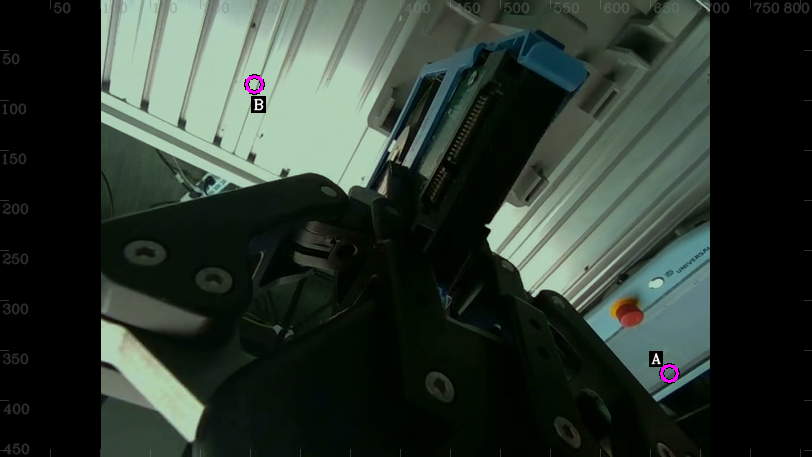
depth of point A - 55.0 cm
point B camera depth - 38.6 cm
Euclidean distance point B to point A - 67.5 cm
